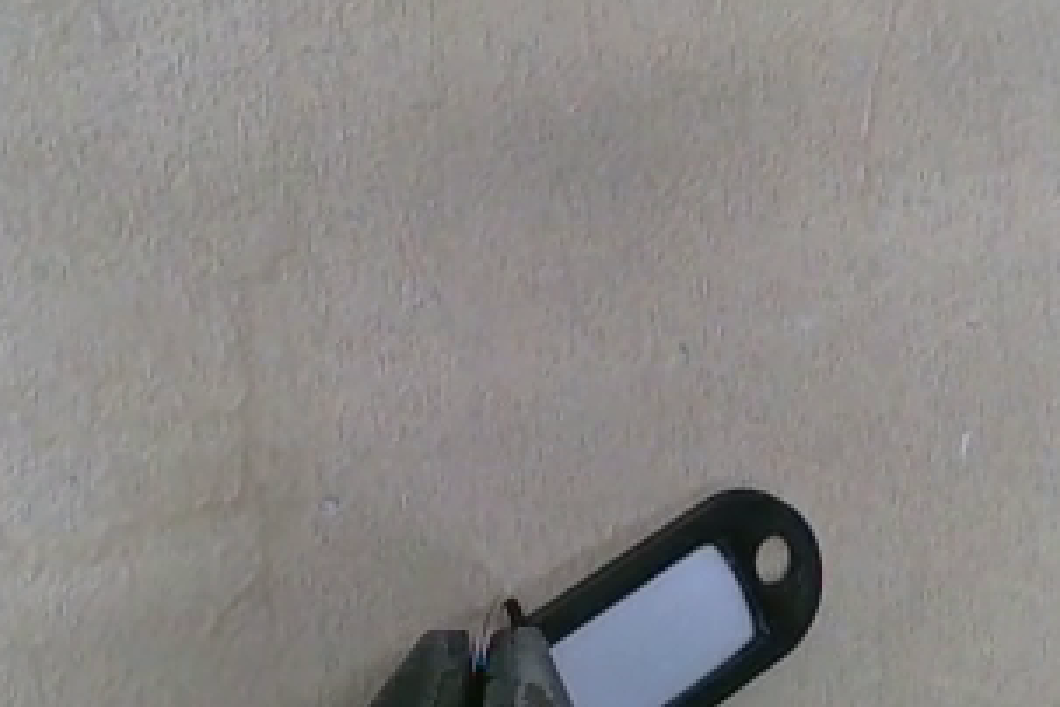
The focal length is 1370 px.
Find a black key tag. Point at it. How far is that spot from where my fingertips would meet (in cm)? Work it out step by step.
Where the fingertips would meet: at (481, 661), depth ≈ 14.8 cm
Black key tag: at (704, 603), depth ≈ 16.5 cm
Ahead = object depth - fingertip depth = 16.5 - 14.8 = 1.7 cm
Right of the fingertips ≈ 2.6 cm
Down from the fingertips ≈ -0.4 cm
Straight-line distance = √(ahead² + right² + down²) = √(1.7² + 2.6² + (-0.4)²) = 3.1 cm
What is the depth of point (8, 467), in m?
0.140
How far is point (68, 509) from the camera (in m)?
0.142
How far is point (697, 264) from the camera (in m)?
0.165
